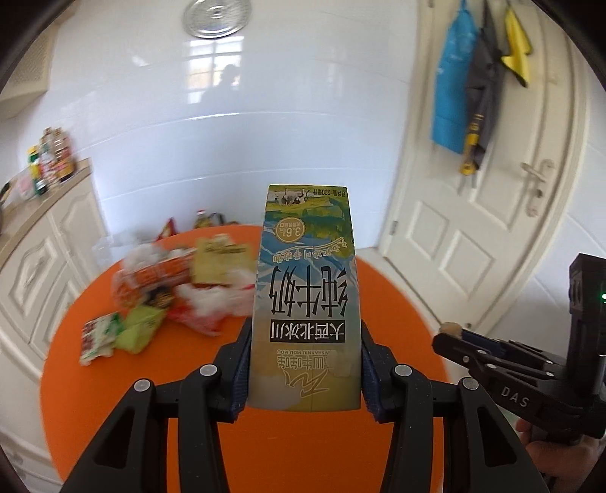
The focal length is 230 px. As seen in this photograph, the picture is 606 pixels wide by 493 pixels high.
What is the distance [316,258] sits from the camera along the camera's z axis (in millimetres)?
109

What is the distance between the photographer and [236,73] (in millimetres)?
732

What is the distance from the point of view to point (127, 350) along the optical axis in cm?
17.9

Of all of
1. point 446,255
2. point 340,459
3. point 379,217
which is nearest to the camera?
point 340,459

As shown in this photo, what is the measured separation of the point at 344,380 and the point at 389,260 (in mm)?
1564

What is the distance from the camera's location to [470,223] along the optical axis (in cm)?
90.4

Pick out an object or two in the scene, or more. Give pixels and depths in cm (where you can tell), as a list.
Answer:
- white door [492,209]: 76.3 cm
- round orange table [398,303]

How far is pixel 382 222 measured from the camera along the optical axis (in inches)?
59.19

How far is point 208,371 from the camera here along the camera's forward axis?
0.073 metres

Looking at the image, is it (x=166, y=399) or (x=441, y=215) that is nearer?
(x=166, y=399)

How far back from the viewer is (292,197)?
12.7cm

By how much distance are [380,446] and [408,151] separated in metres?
1.410

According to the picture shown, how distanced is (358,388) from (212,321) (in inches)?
7.41

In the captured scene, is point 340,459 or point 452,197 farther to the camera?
point 452,197

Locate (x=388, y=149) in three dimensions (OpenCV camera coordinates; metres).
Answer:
(0.475, -0.619, 1.146)

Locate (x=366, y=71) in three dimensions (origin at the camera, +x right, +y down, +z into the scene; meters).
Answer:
(0.298, -0.901, 0.822)

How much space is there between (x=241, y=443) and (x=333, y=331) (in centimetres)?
14.6

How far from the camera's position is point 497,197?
0.725 metres
